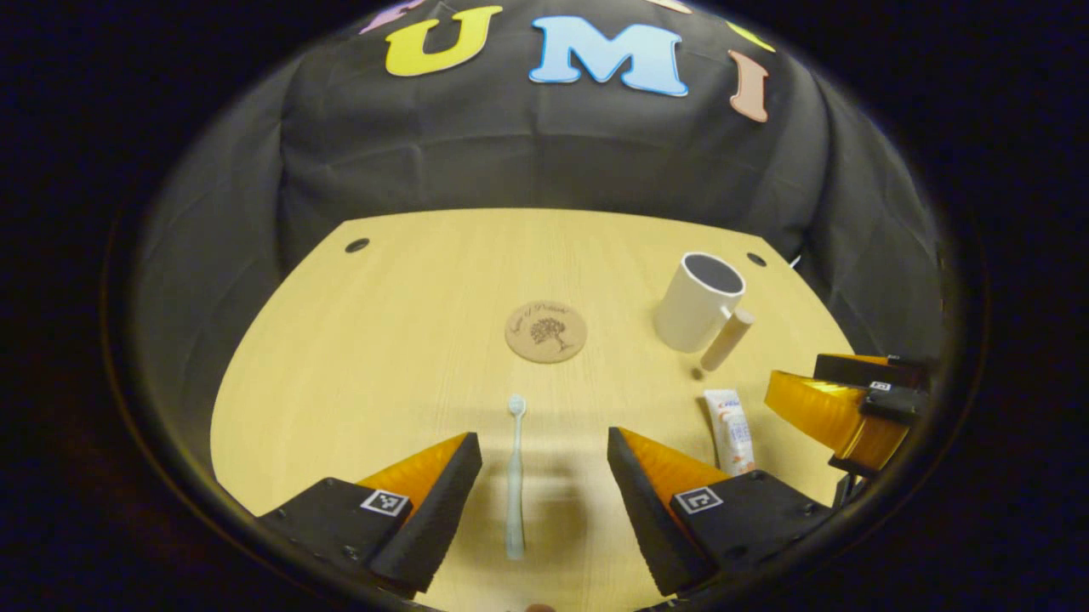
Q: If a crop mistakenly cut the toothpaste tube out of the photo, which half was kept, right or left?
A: left
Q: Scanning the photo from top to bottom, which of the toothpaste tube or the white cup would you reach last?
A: the toothpaste tube
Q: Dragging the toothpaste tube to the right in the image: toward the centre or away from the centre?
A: away from the centre
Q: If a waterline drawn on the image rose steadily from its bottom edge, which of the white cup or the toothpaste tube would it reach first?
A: the toothpaste tube
